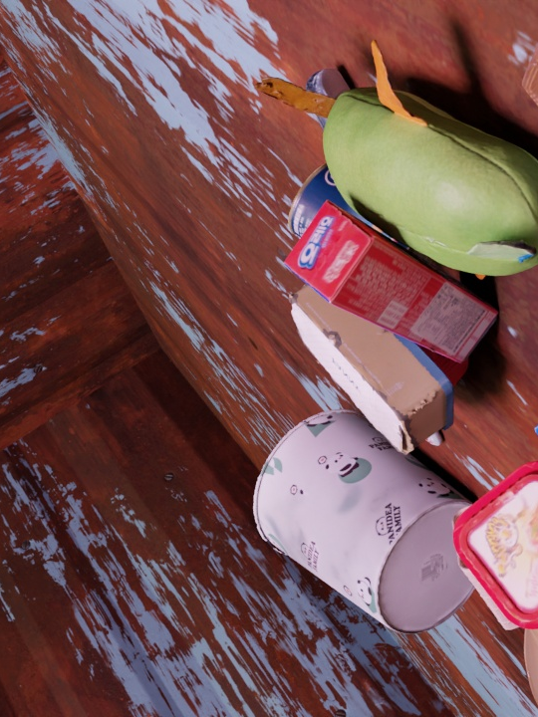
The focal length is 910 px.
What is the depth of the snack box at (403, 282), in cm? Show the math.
Opposite edges: (301, 231), (476, 346)
Real size ≈ 15.9 cm
Size in the image = √((476 − 301)² + (346 − 231)²) = 209 px
Distance = focal length × real size / size in the image = 910 × 15.9 / 209 = 69.2 cm
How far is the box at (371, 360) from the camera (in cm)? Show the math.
Opposite edges: (294, 294), (441, 441)
Real size ≈ 18.4 cm
Size in the image = √((441 − 294)² + (441 − 294)²) = 208 px
Distance = focal length × real size / size in the image = 910 × 18.4 / 208 = 80.5 cm
